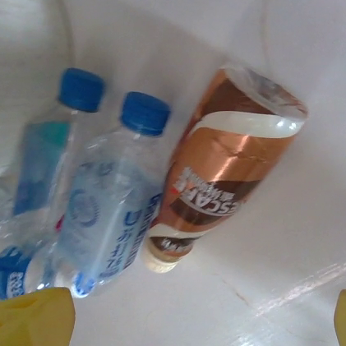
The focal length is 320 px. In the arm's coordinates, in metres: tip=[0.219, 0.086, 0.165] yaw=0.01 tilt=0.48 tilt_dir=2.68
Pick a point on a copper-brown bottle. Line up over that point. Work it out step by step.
Copper-brown bottle: pixel (227, 156)
Spot straight below the gripper: (294, 190)
Offset right in the image ≈ -0.027 m
Offset up in the image ≈ 0.029 m
Image right, in the arm's axes = (cos(yaw), sin(yaw)) = (cos(0.01), sin(0.01)) = (1.000, 0.010)
Image up, in the arm's axes = (-sin(yaw), cos(yaw)) = (-0.010, 1.000)
Move = offset right × image right + offset up × image up = -0.027 × (1.000, 0.010) + 0.029 × (-0.010, 1.000) = (-0.027, 0.029) m
Goal = tip + move = (0.219, 0.086) + (-0.027, 0.029) = (0.192, 0.115) m
Length of the move = √((-0.027)² + 0.029²) = 0.040 m
Lined up before moving (within 0.02 m)? 0.040 ≥ 0.02, so no
